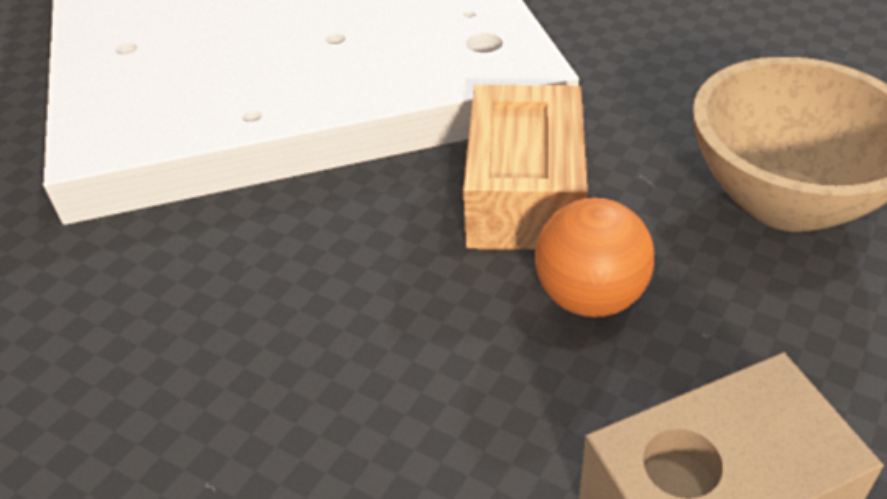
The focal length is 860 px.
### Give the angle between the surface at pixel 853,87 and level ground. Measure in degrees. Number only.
77

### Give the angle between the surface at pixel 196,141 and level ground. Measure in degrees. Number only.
0

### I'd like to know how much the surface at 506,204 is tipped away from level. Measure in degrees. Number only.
90

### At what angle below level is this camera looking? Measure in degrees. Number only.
44

